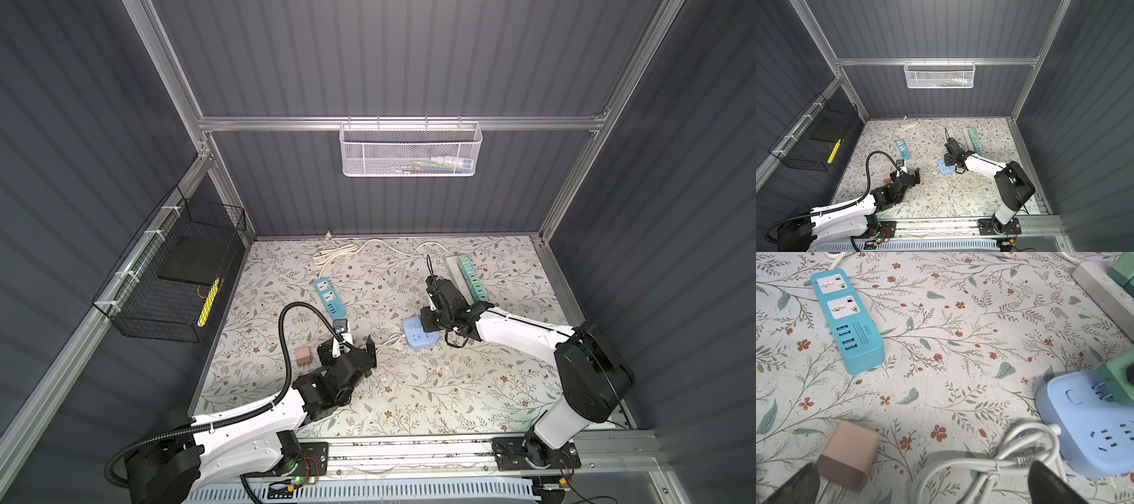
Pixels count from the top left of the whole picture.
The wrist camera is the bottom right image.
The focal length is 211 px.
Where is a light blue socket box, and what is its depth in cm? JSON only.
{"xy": [1103, 442], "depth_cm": 20.5}
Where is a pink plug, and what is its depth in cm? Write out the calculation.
Location: (846, 451)
Opposite edges: (819, 456), (867, 474)
Apparent size = √((867 − 819)² + (474 − 456)²) = 51 px
Physical size ≈ 4.3 cm
Depth = focal length × physical size ÷ apparent size = 211 × 4.3 ÷ 51 = 17.8 cm
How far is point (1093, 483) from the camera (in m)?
0.21
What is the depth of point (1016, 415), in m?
0.24
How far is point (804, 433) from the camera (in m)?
0.21
